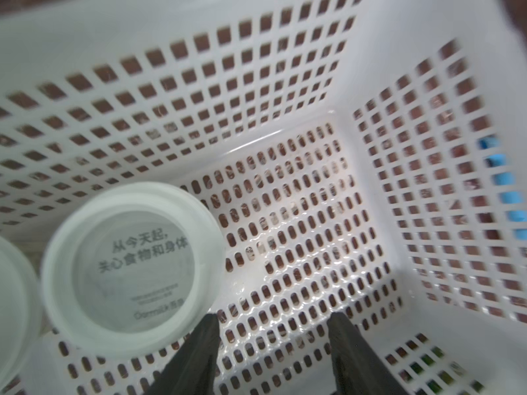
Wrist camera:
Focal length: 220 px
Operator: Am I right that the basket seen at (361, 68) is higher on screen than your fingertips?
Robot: Yes.
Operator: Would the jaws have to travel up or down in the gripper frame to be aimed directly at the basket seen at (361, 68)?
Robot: Up.
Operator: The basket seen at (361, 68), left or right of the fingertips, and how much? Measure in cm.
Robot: Right 6.3 centimeters.
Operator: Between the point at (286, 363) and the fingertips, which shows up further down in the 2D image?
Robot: The point at (286, 363).
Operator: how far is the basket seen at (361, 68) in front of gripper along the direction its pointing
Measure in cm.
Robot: 11.8 centimeters.
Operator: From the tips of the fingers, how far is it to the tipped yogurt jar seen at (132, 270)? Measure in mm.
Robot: 65 millimeters.
